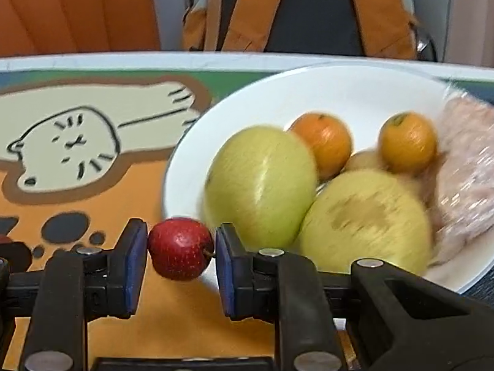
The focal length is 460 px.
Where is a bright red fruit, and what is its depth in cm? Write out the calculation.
Location: (179, 243)
Opposite edges: (180, 217), (180, 280)
Span in the image = 280 - 217 = 63 px
Real span ≈ 1.9 cm
Distance = focal length * real span / span in the image = 460 * 1.9 / 63 = 13.9 cm
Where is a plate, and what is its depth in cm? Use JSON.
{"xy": [360, 94], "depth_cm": 30.8}
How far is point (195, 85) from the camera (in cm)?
42.2
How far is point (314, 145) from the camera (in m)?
0.265
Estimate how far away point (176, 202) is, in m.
0.252
